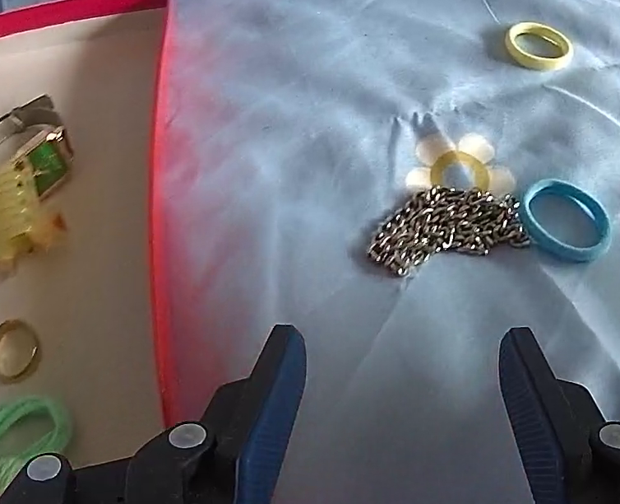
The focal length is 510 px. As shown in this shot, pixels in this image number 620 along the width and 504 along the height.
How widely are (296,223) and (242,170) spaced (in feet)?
0.114

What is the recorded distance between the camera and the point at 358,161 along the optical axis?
203 millimetres

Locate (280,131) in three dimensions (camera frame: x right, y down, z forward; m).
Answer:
(-0.013, -0.051, 0.212)

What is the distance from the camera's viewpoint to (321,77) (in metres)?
0.227

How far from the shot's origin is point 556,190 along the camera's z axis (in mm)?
188

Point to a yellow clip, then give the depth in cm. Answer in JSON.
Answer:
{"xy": [13, 212], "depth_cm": 16.3}

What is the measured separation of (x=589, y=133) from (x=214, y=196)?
170 millimetres

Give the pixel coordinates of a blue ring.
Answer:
[565, 218]

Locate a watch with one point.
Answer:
(17, 147)

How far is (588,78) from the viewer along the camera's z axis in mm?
224

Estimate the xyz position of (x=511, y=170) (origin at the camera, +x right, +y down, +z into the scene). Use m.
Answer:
(0.084, -0.034, 0.199)

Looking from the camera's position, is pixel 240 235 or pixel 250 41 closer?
pixel 240 235

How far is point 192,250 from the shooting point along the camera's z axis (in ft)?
0.603

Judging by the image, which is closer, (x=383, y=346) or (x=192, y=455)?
(x=192, y=455)

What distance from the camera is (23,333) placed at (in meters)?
0.167

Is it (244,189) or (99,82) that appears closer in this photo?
(244,189)

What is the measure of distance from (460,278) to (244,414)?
0.108 m

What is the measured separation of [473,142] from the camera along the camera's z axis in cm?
20.8

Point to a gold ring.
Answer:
(13, 350)

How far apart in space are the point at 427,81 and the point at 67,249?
0.576 ft

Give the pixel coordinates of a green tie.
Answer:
(13, 430)

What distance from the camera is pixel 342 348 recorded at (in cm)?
16.0
